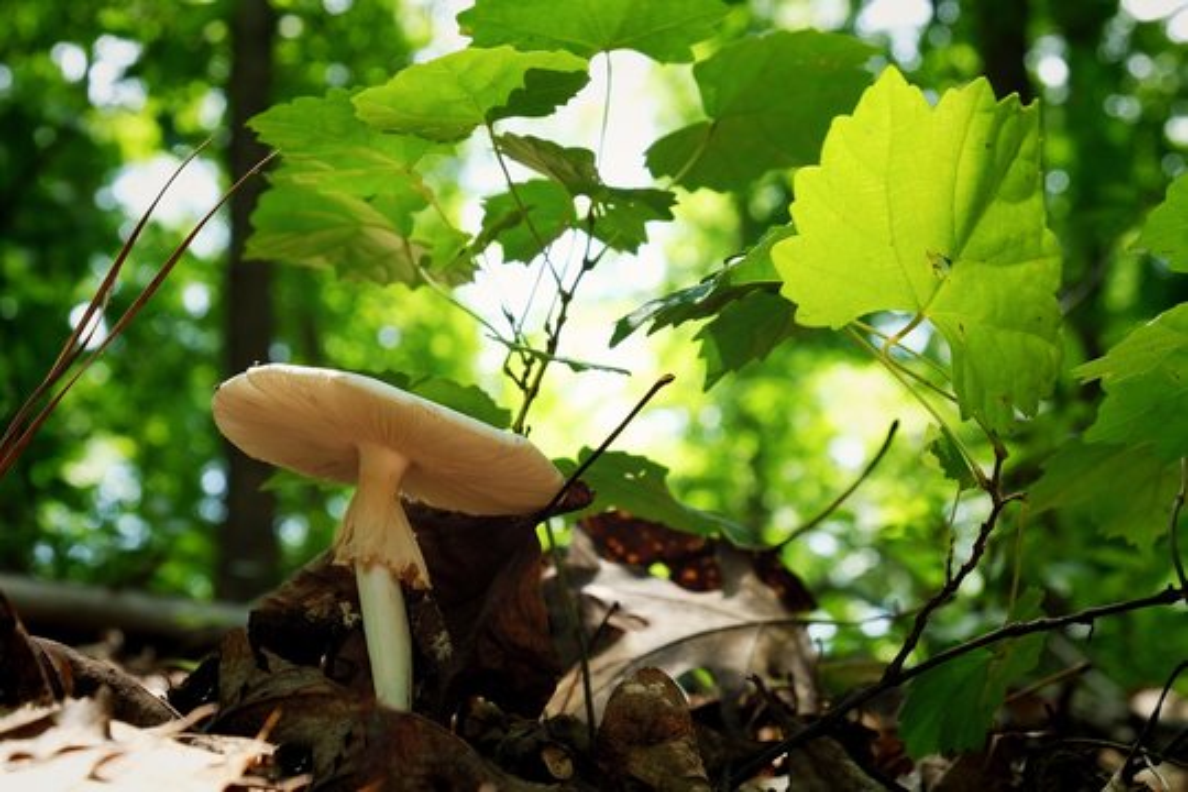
the green leaf at pixel (936, 236) width (real) (cm): 8
the mushroom at pixel (381, 469) depth (from camera) (cm): 48
line length the thin twig at pixel (949, 656) to the green leaf at pixel (936, 236) (cm): 12
camera depth of the thin twig at pixel (949, 656) (cm): 45
